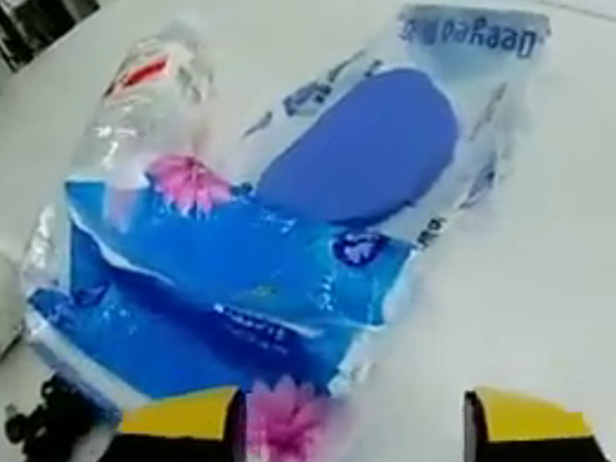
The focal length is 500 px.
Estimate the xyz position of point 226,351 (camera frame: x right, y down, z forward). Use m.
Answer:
(-0.026, 0.039, 0.157)

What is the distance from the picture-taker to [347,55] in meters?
0.301

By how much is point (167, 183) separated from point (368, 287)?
0.331ft

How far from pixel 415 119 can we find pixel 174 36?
0.176 meters

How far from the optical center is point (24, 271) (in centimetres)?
17.9

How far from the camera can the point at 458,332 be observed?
17.0cm

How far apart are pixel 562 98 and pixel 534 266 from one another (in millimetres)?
102

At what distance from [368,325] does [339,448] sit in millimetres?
43

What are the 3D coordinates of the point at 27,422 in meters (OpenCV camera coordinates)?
(-0.125, 0.089, 0.186)

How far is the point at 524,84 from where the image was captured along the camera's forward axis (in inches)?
8.36

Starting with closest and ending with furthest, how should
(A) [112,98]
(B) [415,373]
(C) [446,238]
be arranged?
(B) [415,373] → (C) [446,238] → (A) [112,98]

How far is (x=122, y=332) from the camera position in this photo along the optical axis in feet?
0.554

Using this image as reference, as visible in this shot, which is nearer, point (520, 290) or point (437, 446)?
point (437, 446)

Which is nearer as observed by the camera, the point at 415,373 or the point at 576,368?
the point at 576,368

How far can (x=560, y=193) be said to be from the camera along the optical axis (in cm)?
18.9

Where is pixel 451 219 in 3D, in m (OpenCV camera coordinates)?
(0.054, -0.004, 0.185)

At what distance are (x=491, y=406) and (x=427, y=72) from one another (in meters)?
0.197

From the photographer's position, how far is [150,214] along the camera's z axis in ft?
0.614

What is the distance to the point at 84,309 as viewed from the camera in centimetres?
17.5

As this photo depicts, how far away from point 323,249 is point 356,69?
14.0cm

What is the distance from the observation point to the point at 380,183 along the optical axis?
211mm

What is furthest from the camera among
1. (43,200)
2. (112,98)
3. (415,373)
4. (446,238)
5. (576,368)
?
(43,200)

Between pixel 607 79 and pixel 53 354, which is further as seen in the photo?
pixel 607 79
